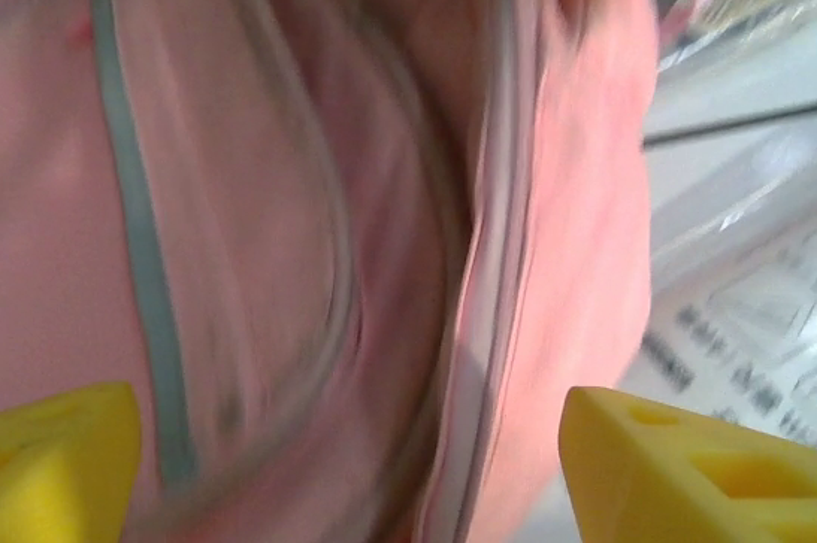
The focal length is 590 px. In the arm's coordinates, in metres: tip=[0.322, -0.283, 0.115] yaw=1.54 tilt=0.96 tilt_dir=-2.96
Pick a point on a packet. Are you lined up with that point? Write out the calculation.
Packet: at (746, 351)
Going straight down, the gripper lands at: (407, 443)
Error right in the picture ≈ 0.088 m
Error up in the picture ≈ 0.027 m
Picture right, in the arm's axes = (cos(yaw), sin(yaw)) = (cos(1.54), sin(1.54)) = (0.031, 1.000)
Picture up, in the arm's axes = (-sin(yaw), cos(yaw)) = (-1.000, 0.031)
Move = error right · picture right + error up · picture up = 0.088 · (0.031, 1.000) + 0.027 · (-1.000, 0.031) = (-0.024, 0.089) m
Target = tip + move = (0.322, -0.283) + (-0.024, 0.089) = (0.298, -0.194) m
Length of the move = √((-0.024)² + 0.089²) = 0.092 m
Lined up (within 0.02 m)? 0.092 ≥ 0.02, so no
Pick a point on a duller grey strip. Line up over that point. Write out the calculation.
Duller grey strip: at (142, 275)
Going straight down, the gripper lands at: (407, 443)
Error right in the picture ≈ -0.078 m
Error up in the picture ≈ 0.048 m
Picture right, in the arm's axes = (cos(yaw), sin(yaw)) = (cos(1.54), sin(1.54)) = (0.031, 1.000)
Picture up, in the arm's axes = (-sin(yaw), cos(yaw)) = (-1.000, 0.031)
Move = error right · picture right + error up · picture up = -0.078 · (0.031, 1.000) + 0.048 · (-1.000, 0.031) = (-0.050, -0.077) m
Target = tip + move = (0.322, -0.283) + (-0.050, -0.077) = (0.272, -0.360) m
Length of the move = √((-0.050)² + (-0.077)²) = 0.092 m
Lined up already (within 0.02 m)? 0.092 ≥ 0.02, so no
